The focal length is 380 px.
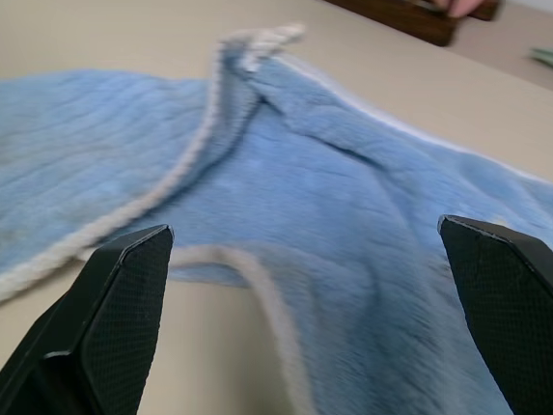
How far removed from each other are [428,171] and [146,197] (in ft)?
0.452

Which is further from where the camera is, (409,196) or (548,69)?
(548,69)

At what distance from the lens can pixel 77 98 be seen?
22.9 centimetres

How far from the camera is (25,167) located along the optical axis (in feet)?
0.621

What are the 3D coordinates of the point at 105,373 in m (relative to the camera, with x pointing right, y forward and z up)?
(-0.028, 0.061, -0.027)

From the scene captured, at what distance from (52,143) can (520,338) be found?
0.224 meters

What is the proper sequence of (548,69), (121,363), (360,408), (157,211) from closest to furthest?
(121,363) < (360,408) < (157,211) < (548,69)

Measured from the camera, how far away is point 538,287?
2.59 inches

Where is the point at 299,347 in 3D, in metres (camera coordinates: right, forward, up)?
(0.008, 0.127, -0.047)

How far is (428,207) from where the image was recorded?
0.604 ft

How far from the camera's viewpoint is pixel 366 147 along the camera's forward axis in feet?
0.675

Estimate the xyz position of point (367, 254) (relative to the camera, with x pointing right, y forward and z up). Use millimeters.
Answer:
(40, 168, -21)

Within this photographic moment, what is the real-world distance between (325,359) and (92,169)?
0.491 feet

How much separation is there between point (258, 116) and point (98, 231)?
11.2 centimetres

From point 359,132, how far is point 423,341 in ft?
0.381

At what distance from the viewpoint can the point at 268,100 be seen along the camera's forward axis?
22.6cm

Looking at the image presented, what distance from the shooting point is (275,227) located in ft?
0.592

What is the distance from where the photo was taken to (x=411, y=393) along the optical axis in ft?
0.404

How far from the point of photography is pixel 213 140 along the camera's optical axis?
197mm

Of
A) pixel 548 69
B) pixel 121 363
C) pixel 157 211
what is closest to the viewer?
pixel 121 363

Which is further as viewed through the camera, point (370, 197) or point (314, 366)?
point (370, 197)

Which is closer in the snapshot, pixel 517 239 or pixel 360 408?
pixel 517 239
